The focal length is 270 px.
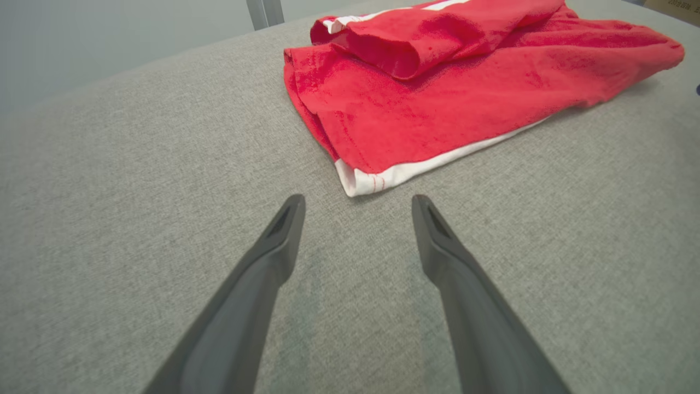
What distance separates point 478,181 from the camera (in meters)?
0.155

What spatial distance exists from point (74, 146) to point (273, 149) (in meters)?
0.148

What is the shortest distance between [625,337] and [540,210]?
0.222 feet

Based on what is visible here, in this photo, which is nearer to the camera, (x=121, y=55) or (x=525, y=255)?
(x=525, y=255)

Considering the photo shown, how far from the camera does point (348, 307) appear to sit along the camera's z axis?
0.379ft

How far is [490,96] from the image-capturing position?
0.179 m

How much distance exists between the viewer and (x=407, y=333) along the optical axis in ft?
0.363

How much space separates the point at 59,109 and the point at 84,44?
347mm

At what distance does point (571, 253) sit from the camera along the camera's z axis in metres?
0.133

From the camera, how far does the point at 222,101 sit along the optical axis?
0.208 meters

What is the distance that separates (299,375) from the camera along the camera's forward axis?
10.1cm

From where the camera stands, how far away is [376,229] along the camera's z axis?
137 millimetres

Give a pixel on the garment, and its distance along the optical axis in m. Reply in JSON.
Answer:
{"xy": [437, 103], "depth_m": 0.178}

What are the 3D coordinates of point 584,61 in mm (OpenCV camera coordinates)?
(175, -95, 191)

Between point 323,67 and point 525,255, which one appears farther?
point 323,67

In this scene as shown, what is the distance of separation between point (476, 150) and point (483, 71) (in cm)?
6.8

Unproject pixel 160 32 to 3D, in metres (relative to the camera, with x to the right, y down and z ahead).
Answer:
(-0.360, -0.299, 0.493)

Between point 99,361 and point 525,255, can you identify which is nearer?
point 99,361
